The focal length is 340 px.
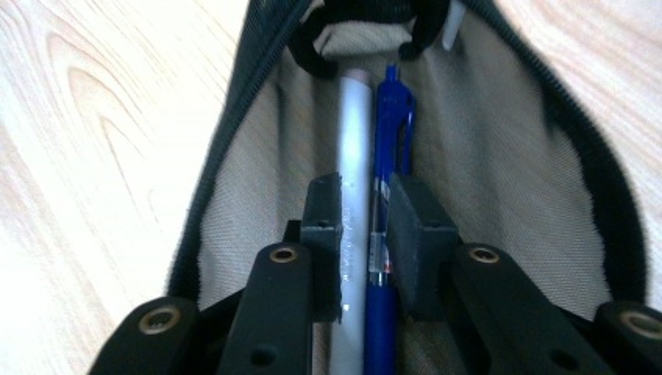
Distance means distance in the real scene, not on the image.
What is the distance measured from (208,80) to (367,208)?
10.7 cm

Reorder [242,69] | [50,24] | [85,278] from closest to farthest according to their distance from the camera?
1. [242,69]
2. [85,278]
3. [50,24]

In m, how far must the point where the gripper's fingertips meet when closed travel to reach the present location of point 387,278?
0.027

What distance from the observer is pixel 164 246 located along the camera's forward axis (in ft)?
0.513

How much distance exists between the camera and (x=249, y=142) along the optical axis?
161mm

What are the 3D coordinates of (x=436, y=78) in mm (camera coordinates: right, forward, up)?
(48, 154, 49)

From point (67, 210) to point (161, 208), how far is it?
0.167ft

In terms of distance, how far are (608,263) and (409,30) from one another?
12.1 cm

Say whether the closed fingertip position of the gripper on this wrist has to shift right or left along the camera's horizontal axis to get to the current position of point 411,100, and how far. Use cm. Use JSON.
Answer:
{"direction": "right", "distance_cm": 2.7}

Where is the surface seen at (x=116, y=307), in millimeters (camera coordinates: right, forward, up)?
(-98, 153, -55)

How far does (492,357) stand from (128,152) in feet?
0.583

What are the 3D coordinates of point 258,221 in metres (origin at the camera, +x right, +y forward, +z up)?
(-0.032, 0.152, -0.015)

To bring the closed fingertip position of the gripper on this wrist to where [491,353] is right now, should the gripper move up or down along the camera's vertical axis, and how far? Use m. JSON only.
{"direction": "down", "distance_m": 0.019}

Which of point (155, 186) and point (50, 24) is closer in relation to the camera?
point (155, 186)

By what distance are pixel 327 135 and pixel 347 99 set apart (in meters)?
0.020

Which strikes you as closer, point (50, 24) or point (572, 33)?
point (572, 33)

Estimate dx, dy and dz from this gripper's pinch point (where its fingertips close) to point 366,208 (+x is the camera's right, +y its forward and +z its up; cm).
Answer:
(0.4, 1.3, -0.1)

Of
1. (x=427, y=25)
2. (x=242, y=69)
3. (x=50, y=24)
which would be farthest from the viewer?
(x=50, y=24)

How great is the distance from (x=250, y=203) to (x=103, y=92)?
4.13 inches

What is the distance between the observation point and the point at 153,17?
0.184 metres

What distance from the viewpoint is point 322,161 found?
0.154 m

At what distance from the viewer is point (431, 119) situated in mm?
151

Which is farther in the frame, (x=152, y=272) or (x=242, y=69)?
(x=152, y=272)

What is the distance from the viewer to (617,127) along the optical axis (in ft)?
0.457

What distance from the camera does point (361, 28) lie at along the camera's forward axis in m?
0.165

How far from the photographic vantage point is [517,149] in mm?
143

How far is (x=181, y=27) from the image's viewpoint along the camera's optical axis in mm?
180
